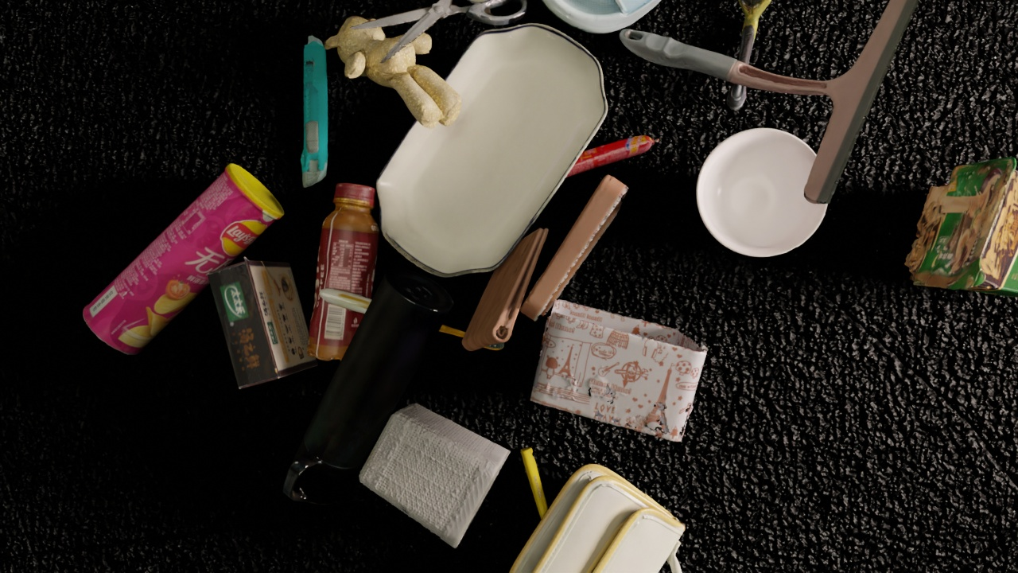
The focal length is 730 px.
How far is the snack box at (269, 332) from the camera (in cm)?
70.2
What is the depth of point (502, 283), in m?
0.68
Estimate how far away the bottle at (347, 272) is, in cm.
73.1
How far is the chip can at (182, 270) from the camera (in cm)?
73.8
